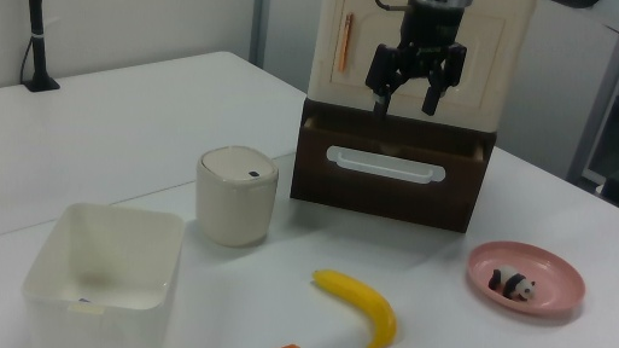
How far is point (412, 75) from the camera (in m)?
1.015
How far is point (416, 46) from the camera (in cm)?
99.6
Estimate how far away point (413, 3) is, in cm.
98.4
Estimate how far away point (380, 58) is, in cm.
99.7
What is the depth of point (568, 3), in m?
0.700
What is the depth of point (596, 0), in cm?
68.5
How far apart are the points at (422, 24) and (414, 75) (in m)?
0.079
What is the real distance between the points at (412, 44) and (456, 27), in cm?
6.1
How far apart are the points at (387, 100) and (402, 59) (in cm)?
6.0
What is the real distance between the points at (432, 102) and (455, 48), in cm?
8.2
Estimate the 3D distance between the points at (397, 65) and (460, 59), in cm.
9.4
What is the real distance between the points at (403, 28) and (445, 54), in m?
0.080
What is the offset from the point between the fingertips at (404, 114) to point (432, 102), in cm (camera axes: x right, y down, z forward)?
4.2, -1.9, 0.6
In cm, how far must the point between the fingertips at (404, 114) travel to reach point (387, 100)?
5.7
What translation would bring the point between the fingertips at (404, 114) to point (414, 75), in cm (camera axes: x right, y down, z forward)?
0.3, -4.6, -4.9
